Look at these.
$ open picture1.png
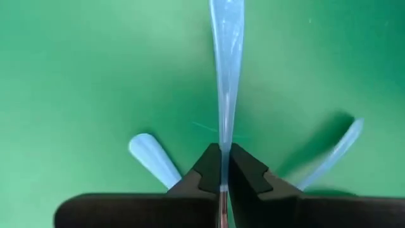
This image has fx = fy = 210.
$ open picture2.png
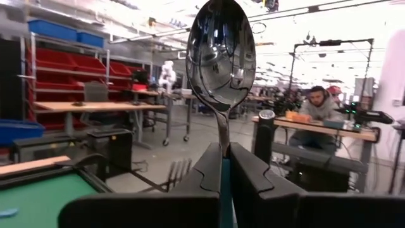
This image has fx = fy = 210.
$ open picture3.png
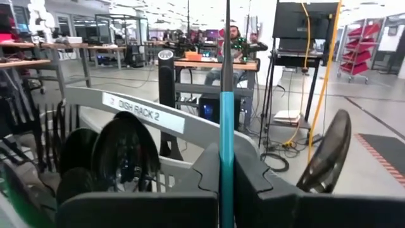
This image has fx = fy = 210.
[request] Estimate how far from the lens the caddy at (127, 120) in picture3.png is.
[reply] approx. 16.3 centimeters
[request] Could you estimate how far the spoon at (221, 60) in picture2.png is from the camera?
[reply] approx. 10.9 centimeters
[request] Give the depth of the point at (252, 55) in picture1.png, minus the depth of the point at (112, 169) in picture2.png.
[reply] -228.9 centimeters
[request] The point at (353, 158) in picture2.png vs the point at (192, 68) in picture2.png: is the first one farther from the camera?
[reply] yes
